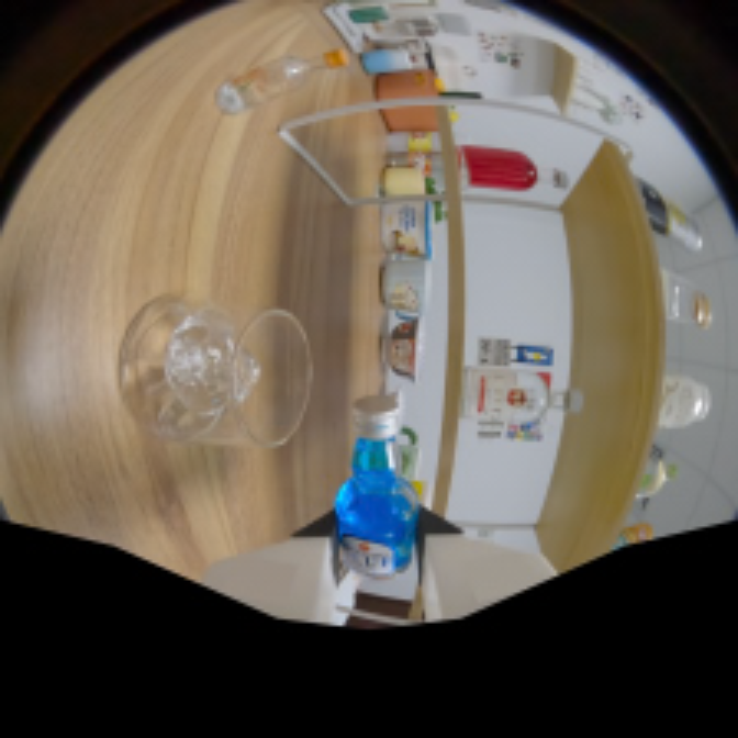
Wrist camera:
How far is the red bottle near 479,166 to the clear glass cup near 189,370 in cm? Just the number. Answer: 23.1
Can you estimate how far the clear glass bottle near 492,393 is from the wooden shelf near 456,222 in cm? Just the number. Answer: 11.5
